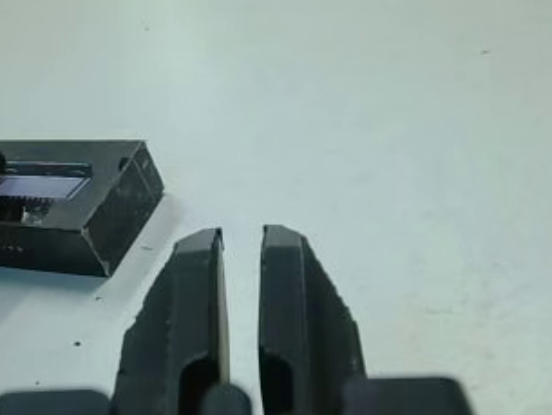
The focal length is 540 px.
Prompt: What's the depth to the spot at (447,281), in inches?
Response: 6.6

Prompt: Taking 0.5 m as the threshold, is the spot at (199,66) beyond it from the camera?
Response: No

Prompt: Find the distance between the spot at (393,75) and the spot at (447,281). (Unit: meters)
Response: 0.138

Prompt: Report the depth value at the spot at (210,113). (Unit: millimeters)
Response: 283

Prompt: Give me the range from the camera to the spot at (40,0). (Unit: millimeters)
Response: 518

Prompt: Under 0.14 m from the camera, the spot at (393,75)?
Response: No

